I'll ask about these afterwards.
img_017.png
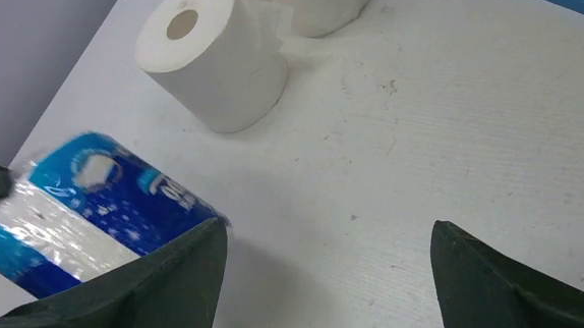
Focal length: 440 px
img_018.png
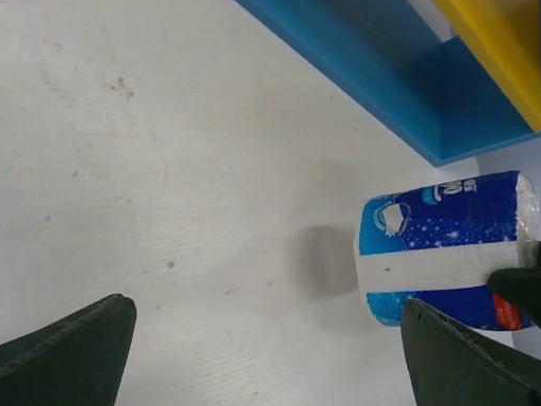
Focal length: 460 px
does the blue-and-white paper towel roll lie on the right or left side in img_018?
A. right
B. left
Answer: A
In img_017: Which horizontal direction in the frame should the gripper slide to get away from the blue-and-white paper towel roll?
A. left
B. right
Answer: B
